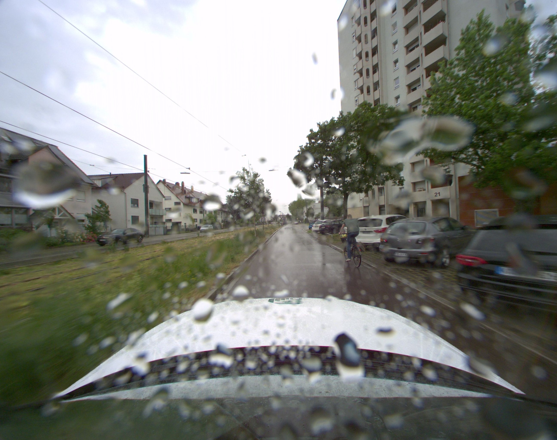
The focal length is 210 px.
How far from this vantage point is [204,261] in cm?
560

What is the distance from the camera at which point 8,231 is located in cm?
1614

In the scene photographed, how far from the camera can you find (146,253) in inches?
474

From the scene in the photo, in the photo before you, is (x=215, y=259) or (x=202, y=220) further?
(x=202, y=220)

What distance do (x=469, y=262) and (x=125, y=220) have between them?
39.7 m

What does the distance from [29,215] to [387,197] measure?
40408 millimetres

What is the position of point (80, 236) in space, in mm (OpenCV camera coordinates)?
(-21209, 1786, 21866)

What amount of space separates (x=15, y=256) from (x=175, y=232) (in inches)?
1184

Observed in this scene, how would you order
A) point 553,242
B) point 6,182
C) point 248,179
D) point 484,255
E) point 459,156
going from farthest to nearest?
point 6,182 > point 248,179 > point 459,156 > point 484,255 > point 553,242

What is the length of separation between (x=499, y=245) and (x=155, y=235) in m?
38.3

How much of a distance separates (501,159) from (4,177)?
1326 inches

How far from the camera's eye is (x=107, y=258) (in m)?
10.8

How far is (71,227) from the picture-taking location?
23.8 m

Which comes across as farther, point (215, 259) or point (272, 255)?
point (272, 255)

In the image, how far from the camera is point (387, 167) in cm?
1379

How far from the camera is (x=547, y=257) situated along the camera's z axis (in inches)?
102

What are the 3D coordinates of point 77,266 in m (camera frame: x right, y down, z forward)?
(-8.48, 1.97, 8.62)

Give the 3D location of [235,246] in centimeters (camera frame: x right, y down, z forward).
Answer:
(-235, 137, 1043)

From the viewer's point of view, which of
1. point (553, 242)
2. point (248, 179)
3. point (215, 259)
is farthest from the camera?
point (248, 179)

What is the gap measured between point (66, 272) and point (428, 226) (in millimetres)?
12199

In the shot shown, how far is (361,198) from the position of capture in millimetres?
34170

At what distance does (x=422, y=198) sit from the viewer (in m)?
26.9

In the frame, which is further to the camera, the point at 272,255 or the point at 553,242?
the point at 272,255
